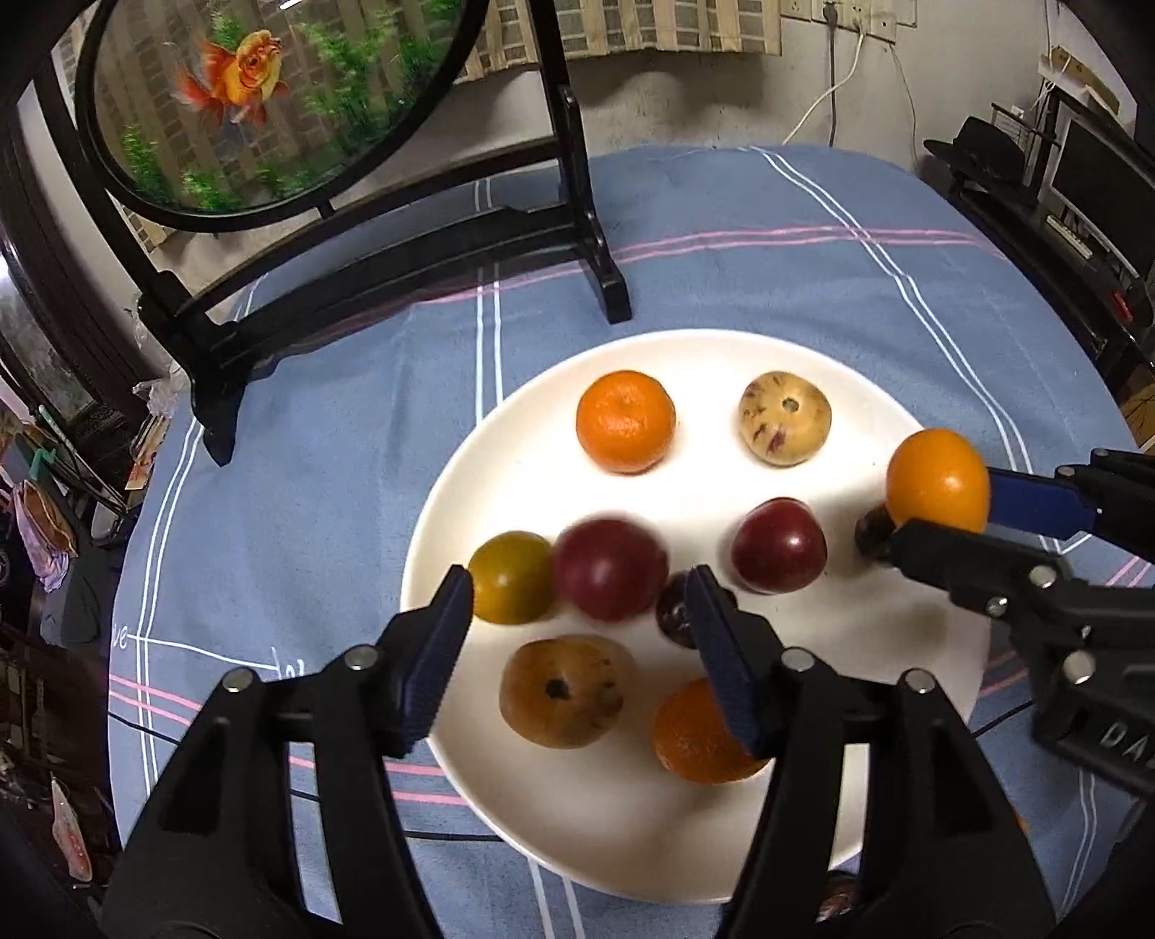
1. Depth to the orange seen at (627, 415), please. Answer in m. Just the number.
0.188
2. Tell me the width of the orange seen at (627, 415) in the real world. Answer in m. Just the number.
0.044
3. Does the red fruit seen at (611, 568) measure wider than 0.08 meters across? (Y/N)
N.
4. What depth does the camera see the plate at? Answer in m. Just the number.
0.130
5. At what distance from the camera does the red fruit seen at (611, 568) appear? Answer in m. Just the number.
0.141
